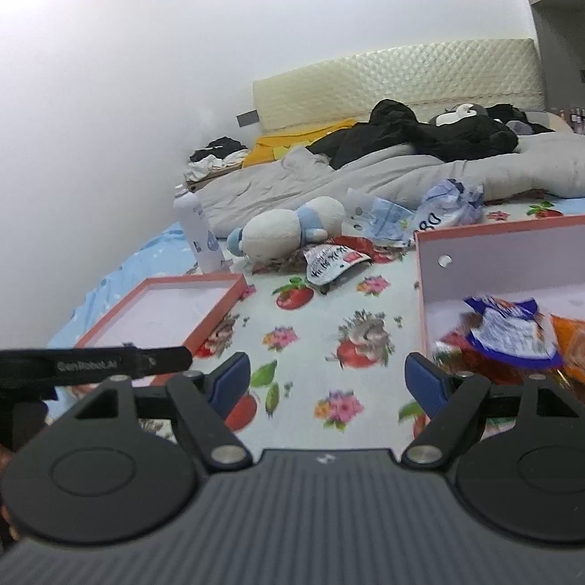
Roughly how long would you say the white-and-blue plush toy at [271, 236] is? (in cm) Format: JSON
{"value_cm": 26.0}

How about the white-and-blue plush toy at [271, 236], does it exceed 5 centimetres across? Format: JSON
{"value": true}

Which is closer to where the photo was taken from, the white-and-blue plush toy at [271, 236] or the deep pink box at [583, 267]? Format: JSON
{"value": "deep pink box"}

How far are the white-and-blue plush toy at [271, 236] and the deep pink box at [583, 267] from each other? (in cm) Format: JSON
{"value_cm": 56.8}

